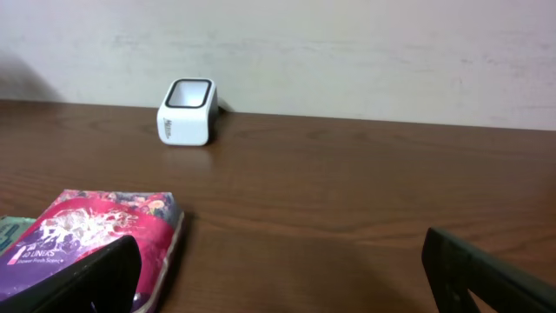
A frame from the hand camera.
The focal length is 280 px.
Report the distance the red packet @ (87, 228) lies ahead of the fingertips along the gripper's heading.
Answer: 11.9cm
Give the lateral move that would center the gripper on the red packet @ (87, 228).
Answer: 16.2cm to the left
